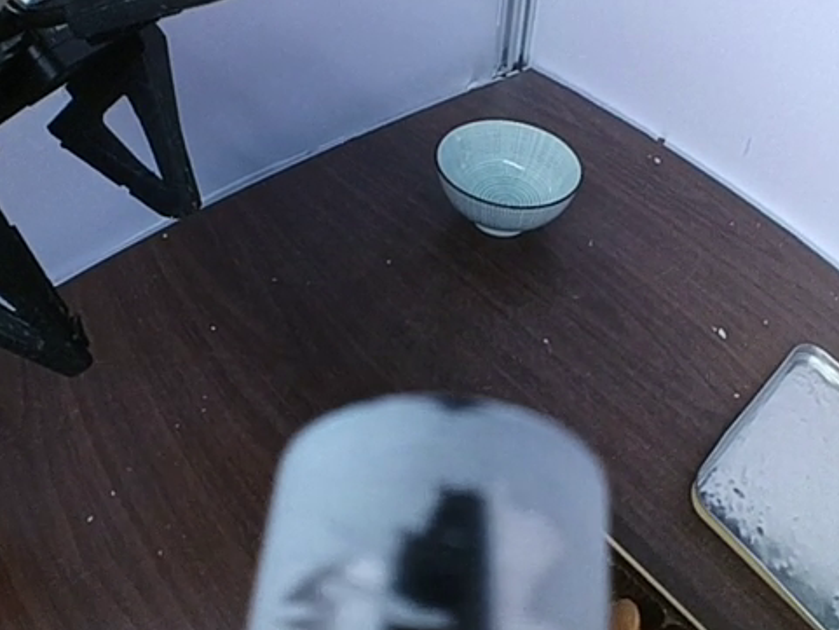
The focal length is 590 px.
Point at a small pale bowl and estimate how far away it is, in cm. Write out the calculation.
Location: (511, 175)
Opposite edges: (442, 178), (581, 178)
Apparent size = 581 - 442 = 139 px
True size ~ 10.6 cm
Depth = focal length * true size / apparent size = 590 * 10.6 / 139 = 45.0 cm
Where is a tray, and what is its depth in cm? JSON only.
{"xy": [818, 487], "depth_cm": 31.8}
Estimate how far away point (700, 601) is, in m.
0.281
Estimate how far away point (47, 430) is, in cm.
34.2
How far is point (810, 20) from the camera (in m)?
0.388
